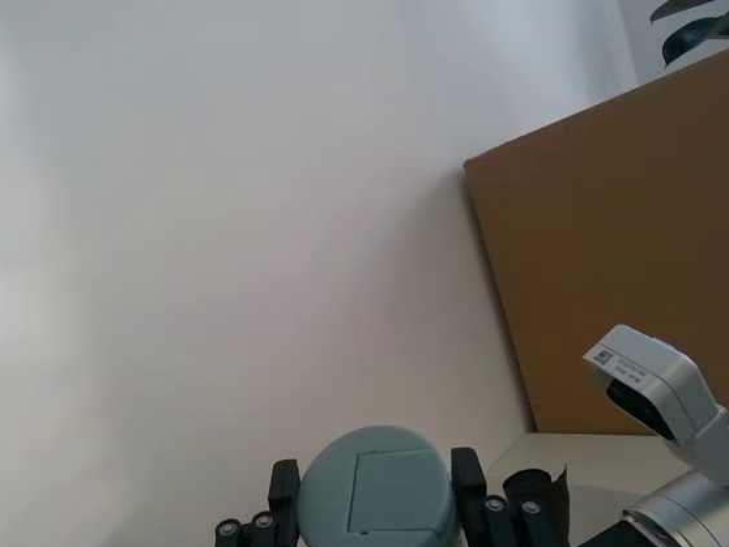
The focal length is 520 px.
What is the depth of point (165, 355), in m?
0.517
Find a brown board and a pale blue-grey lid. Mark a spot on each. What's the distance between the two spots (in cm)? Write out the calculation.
Brown board: at (623, 214), depth ≈ 73.2 cm
Pale blue-grey lid: at (376, 521), depth ≈ 15.3 cm
Offset across the image ≈ 42.5 cm
Depth offset = 73.2 − 15.3 = 57.9 cm
Distance = √(offset across the image² + depth offset²) = √(42.5² + 57.9²) = 71.8 cm
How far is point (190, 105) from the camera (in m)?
0.561
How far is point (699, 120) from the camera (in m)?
0.645
